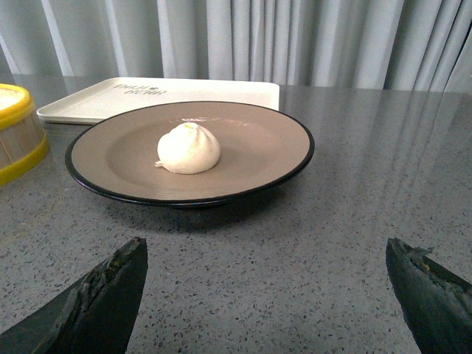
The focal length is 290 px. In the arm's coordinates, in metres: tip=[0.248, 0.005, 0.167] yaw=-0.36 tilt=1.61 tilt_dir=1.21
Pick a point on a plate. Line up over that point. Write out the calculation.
Plate: pixel (273, 144)
Where the gripper would land: below the image
Offset right in the image: about 0.028 m
Offset up in the image: about 0.205 m
Image right, in the arm's axes = (cos(yaw), sin(yaw)) = (cos(-0.36), sin(-0.36)) = (0.936, -0.352)
Image up, in the arm's axes = (-sin(yaw), cos(yaw)) = (0.352, 0.936)
Move = offset right * image right + offset up * image up = 0.028 * (0.936, -0.352) + 0.205 * (0.352, 0.936) = (0.098, 0.182) m
New position = tip + move = (0.248, 0.005) + (0.098, 0.182) = (0.346, 0.187) m
Distance to move = sqrt(0.098^2 + 0.182^2) = 0.207 m
Lined up to begin with (within 0.02 m)? 0.207 >= 0.02, so no
